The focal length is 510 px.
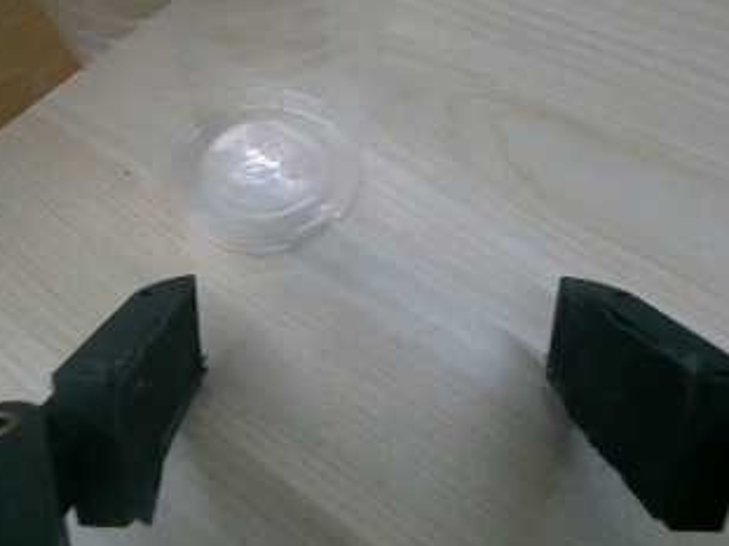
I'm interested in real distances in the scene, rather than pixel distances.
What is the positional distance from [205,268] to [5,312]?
44 millimetres

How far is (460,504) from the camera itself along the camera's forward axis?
93 mm

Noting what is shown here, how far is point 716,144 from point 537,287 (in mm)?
70

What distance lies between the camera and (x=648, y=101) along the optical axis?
0.483 ft

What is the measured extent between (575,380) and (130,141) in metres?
0.119

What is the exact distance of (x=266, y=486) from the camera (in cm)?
9.2

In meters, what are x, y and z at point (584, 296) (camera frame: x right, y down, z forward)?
(0.035, 0.004, 0.084)

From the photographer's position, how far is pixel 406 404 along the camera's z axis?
102mm

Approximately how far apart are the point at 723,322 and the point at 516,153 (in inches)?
2.36

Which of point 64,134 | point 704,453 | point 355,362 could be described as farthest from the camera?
point 64,134

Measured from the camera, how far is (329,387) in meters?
0.102

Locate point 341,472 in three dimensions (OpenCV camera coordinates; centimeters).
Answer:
(-0.4, 3.7, 9.4)

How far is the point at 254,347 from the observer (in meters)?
0.106

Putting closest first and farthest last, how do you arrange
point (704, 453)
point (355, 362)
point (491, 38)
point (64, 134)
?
point (704, 453), point (355, 362), point (64, 134), point (491, 38)

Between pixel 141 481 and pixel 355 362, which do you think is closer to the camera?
pixel 141 481

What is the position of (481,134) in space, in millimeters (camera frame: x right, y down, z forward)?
(31, -37, 138)

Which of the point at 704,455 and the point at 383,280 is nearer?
the point at 704,455

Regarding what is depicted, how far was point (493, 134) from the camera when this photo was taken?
0.454 feet

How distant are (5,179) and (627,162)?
0.525ft

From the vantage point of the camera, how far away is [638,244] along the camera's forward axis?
0.124 meters

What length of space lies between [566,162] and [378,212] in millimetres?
51

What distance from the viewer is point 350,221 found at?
0.123m
